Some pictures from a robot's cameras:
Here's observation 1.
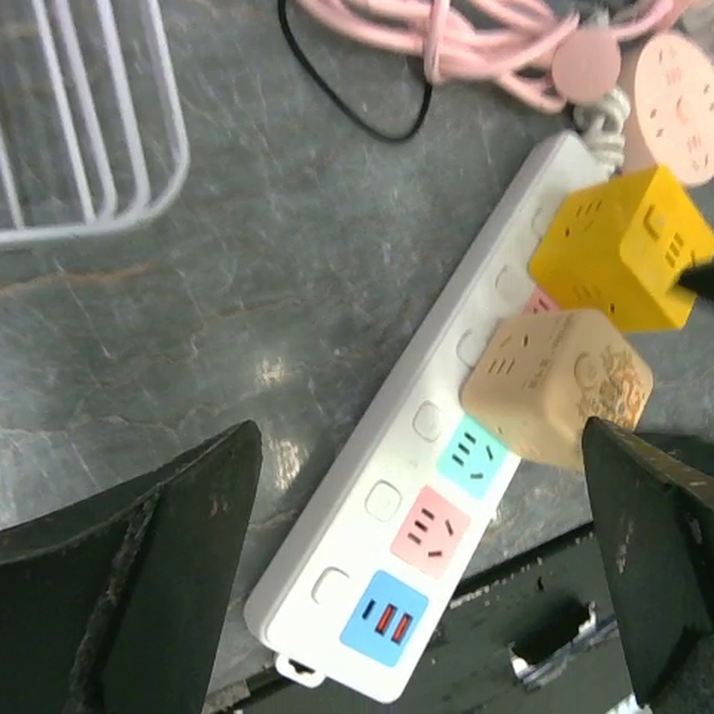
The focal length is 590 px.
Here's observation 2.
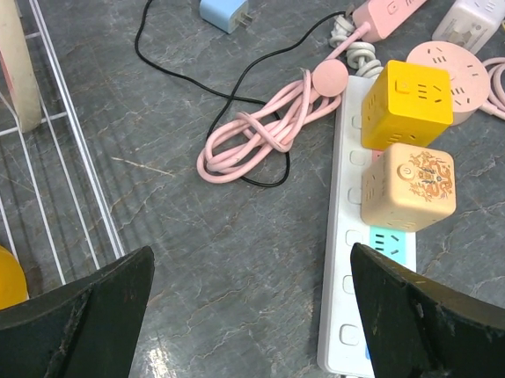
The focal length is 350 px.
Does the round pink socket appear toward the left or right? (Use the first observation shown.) Right.
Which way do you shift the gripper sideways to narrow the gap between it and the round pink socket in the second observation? Right.
